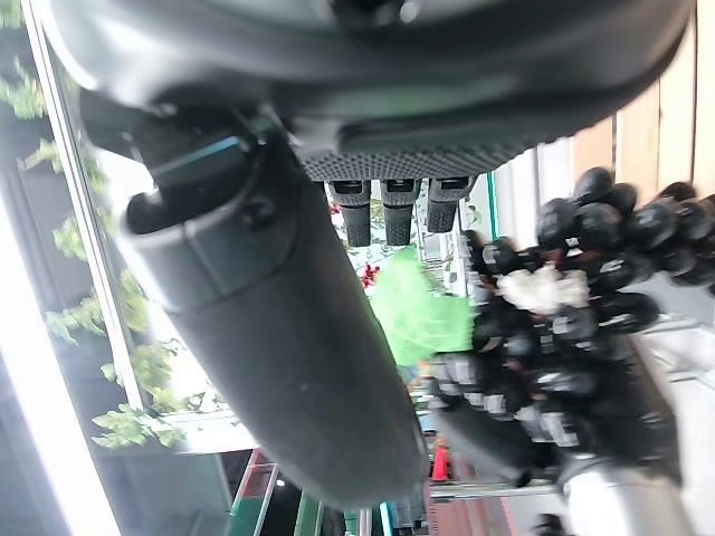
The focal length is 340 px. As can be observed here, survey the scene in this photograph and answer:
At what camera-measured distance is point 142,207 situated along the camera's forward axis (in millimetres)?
56

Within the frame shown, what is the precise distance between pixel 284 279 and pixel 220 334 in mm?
17

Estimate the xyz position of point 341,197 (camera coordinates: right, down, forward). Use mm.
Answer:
(-6, -36, 150)

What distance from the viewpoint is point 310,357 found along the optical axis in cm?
7.1

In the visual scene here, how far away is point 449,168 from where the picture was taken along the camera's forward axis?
80 mm

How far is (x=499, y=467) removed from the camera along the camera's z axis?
0.228 metres

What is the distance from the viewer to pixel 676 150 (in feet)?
1.529

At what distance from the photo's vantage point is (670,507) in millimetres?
181

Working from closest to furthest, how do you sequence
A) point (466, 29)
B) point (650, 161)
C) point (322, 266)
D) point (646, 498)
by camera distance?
point (466, 29) → point (322, 266) → point (646, 498) → point (650, 161)

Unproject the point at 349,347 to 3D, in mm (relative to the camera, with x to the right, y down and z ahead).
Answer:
(-1, 16, 77)

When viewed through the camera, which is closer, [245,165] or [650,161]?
[245,165]

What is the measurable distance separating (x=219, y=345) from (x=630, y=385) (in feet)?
0.767

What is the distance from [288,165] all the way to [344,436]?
6.5cm

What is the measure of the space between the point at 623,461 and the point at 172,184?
25.1cm

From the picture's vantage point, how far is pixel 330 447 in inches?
3.27

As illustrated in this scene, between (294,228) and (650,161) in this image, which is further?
(650,161)

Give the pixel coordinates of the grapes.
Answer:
(581, 289)

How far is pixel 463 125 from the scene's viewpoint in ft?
0.190
